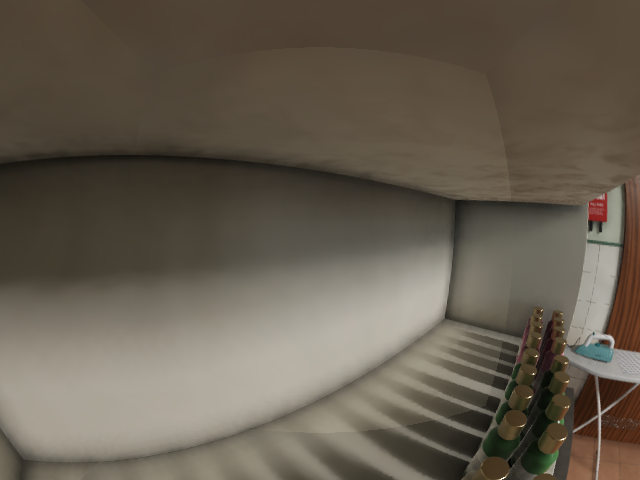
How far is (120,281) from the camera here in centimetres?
11.9

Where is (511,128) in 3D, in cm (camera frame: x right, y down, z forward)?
(7.7, -4.5, 7.1)

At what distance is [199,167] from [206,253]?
0.059 meters

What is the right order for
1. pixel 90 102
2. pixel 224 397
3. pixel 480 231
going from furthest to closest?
1. pixel 480 231
2. pixel 224 397
3. pixel 90 102

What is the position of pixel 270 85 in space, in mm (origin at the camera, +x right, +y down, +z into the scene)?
(-15, -46, 62)

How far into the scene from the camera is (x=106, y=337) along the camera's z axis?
0.111 m

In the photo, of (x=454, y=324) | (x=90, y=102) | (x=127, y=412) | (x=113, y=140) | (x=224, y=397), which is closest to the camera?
(x=90, y=102)

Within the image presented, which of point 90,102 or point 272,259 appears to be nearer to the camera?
point 90,102

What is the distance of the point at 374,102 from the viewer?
7.3 cm

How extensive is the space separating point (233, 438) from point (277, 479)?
63 millimetres

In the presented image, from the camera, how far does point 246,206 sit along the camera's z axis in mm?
173

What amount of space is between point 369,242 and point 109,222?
240mm

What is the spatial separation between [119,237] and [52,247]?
0.051m

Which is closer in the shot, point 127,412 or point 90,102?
point 90,102

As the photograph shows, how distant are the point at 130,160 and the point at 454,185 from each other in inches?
11.88

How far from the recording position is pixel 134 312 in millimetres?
126

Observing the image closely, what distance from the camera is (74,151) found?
83 mm

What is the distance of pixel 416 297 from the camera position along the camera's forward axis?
0.353m

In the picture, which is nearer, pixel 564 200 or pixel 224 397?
pixel 224 397

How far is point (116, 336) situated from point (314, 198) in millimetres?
192

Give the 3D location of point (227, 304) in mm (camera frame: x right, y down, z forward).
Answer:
(-69, 48, 170)

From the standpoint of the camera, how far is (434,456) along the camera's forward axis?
142 mm

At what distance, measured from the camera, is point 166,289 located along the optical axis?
14.0 centimetres
